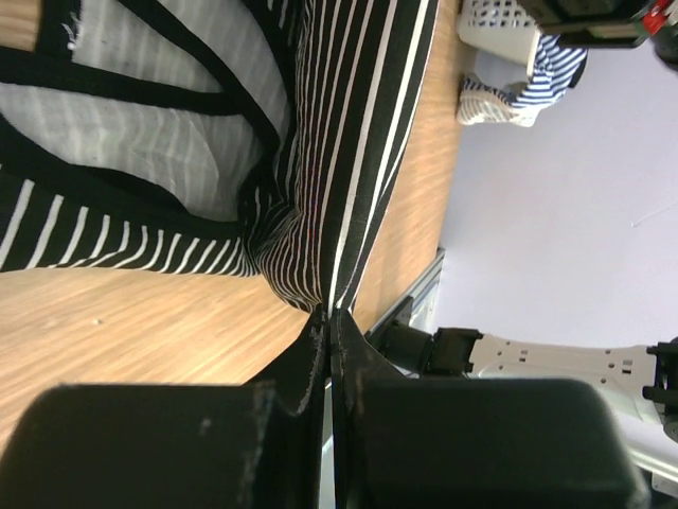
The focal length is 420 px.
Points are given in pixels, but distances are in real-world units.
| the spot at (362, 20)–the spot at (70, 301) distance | 6.4 inches |
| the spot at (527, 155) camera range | 29.0 inches |
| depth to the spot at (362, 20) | 4.5 inches |
